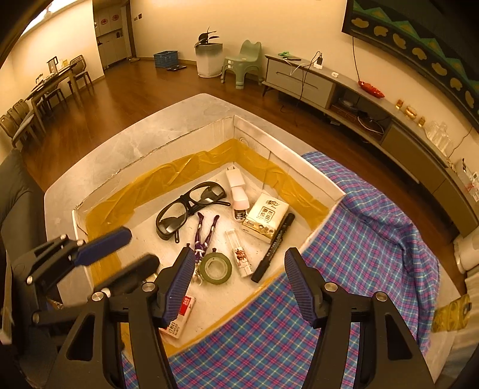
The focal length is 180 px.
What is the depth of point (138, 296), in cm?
6.3
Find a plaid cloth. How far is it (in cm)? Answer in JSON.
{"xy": [368, 249], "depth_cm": 29.5}
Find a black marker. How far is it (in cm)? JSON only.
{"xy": [265, 262], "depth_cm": 26.9}
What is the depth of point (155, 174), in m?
0.267
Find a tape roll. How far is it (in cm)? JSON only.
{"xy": [215, 266], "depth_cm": 26.6}
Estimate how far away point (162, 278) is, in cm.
7.9
